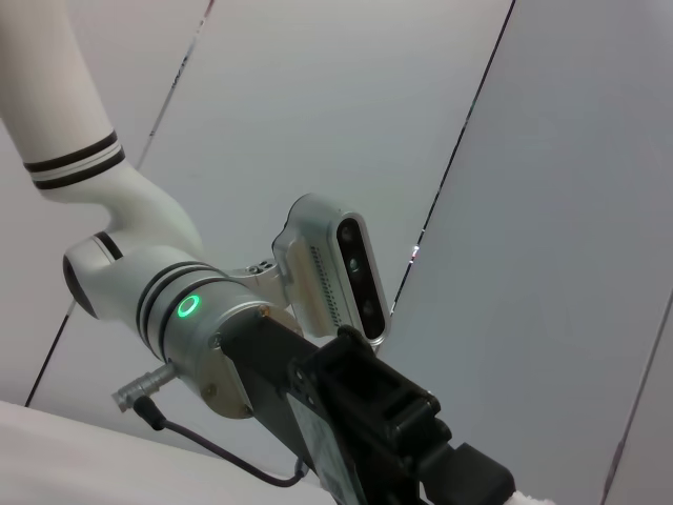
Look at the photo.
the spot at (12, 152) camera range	72 centimetres
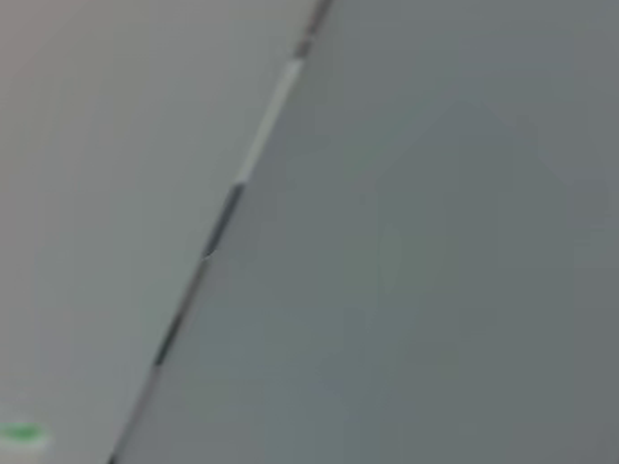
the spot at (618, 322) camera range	49 centimetres
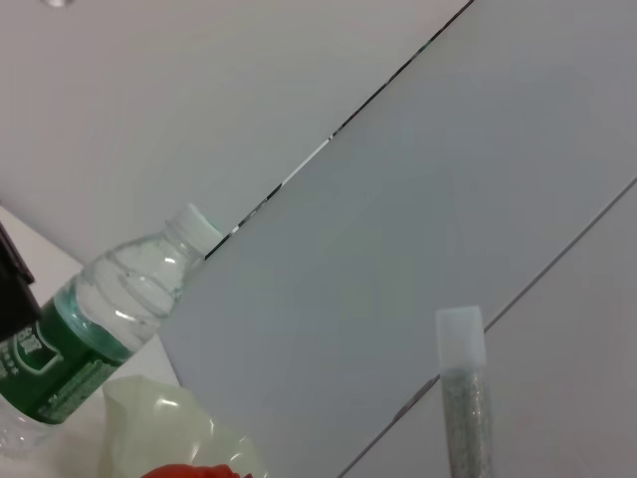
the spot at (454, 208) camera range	63 centimetres
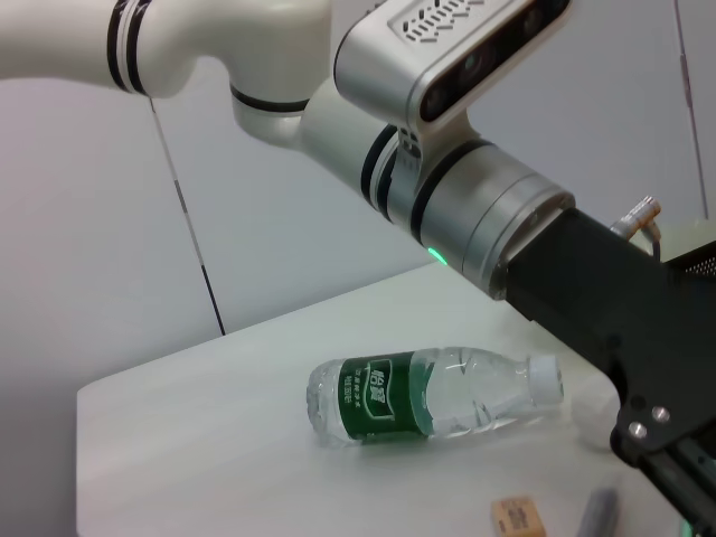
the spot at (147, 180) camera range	87 centimetres
